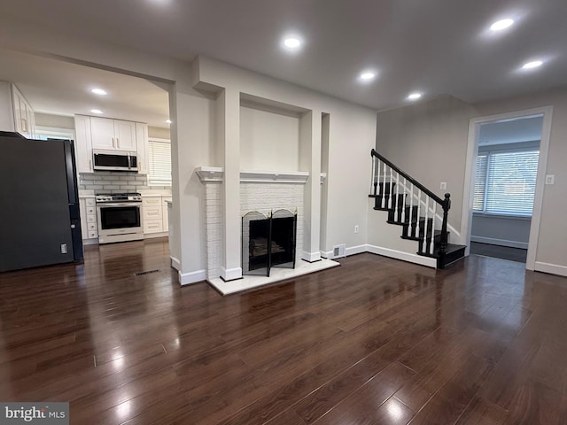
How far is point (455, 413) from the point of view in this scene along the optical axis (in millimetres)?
1418

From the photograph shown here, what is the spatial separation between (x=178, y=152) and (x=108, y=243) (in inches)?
138

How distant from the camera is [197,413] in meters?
1.41

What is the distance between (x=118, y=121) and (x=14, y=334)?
4.59 metres

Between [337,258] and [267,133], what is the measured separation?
230cm

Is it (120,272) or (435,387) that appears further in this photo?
(120,272)

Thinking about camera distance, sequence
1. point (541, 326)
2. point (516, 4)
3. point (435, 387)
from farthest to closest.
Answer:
point (541, 326), point (516, 4), point (435, 387)

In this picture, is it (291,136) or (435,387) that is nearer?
(435,387)

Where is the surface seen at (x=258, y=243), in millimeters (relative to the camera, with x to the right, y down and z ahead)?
(-344, 416, 3547)

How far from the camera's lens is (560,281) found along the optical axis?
11.3ft

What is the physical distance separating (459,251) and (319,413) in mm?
3992

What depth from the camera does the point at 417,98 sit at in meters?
4.05

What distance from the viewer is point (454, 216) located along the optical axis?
15.0 feet

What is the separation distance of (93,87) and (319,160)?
3468 millimetres

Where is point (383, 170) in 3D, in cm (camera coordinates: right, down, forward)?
(187, -79, 490)

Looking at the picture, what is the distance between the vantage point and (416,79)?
3.33 meters

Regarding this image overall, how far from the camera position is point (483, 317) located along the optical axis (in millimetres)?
2455

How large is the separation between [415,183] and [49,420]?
4604mm

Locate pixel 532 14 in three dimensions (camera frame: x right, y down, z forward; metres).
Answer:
(1.94, -1.54, 2.03)

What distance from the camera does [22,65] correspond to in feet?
10.3

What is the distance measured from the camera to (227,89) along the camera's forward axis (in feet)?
9.83

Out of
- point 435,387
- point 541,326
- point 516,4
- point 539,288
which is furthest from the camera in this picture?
point 539,288

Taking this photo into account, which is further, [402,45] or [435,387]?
[402,45]
